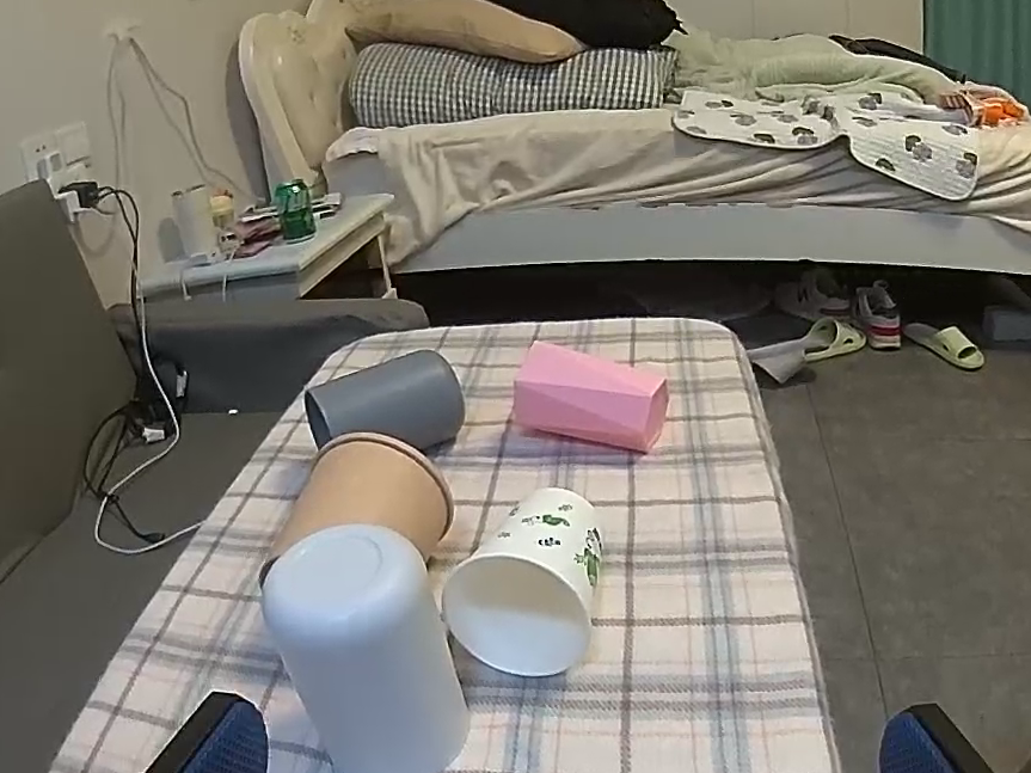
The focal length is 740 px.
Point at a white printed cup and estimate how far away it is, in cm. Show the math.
Position in the image: (515, 601)
Endpoints: (452, 570), (594, 589)
Size in pixels = √((594 - 452)² + (589 - 570)²) = 143 px
True size ≈ 6.5 cm
Distance = focal length × true size / size in pixels = 740 × 6.5 / 143 = 33.6 cm
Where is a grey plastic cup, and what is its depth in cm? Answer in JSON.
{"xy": [409, 396], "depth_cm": 49.9}
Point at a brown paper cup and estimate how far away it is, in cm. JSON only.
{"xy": [369, 477], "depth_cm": 36.7}
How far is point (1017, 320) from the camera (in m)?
1.735
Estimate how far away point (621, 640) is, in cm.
36.9
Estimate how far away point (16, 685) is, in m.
0.605
